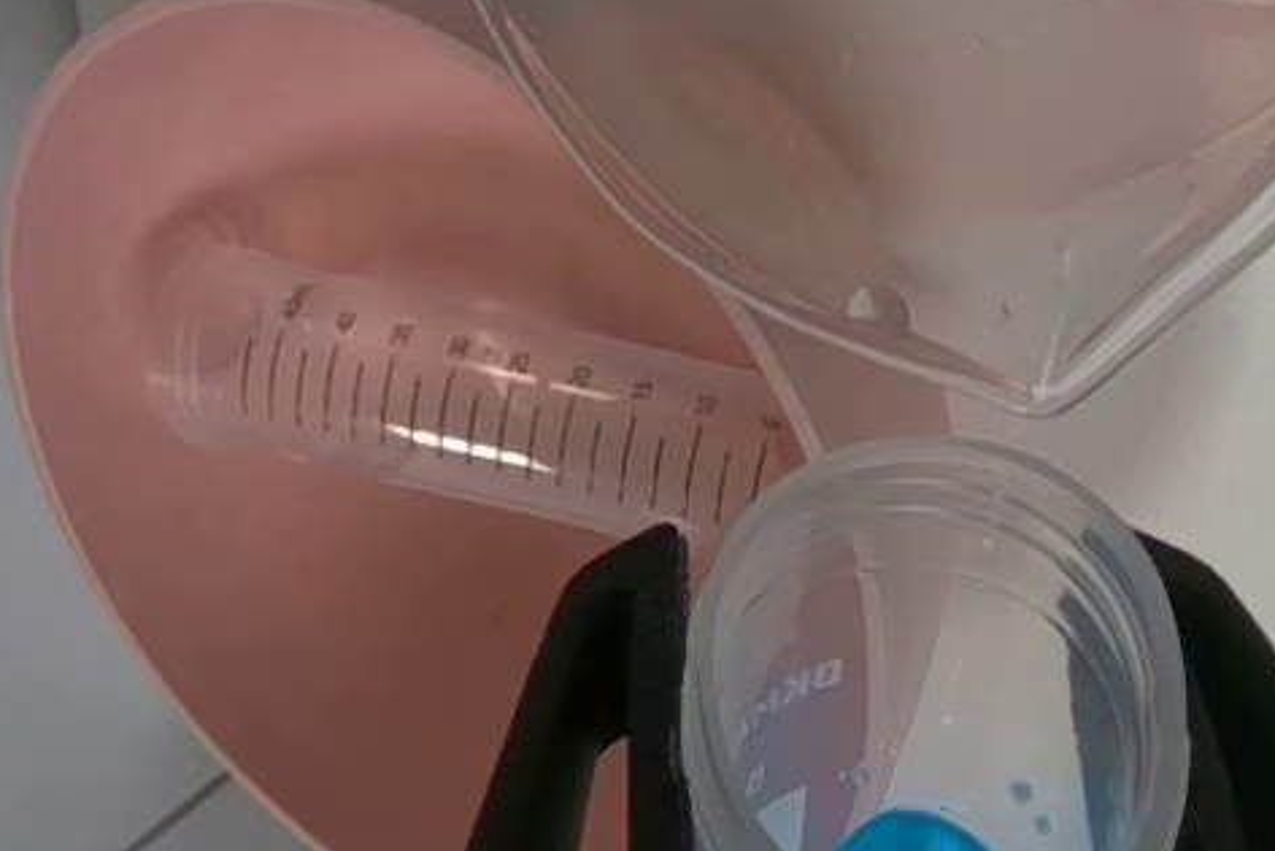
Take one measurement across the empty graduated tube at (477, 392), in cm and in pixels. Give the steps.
True size ≈ 2.9 cm
Opposite edges: (454, 494), (497, 307)
Size in pixels = sqrt((497 - 454)^2 + (494 - 307)^2) = 192 px
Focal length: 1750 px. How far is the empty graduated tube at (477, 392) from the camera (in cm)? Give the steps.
Depth = focal length * true size / size in pixels = 1750 * 2.9 / 192 = 26.4 cm
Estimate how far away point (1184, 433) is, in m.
0.26
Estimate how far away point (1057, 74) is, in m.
0.23
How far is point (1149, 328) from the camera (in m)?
0.13
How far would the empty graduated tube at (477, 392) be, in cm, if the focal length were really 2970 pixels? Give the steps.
Depth = focal length * true size / size in pixels = 2970 * 2.9 / 192 = 44.9 cm
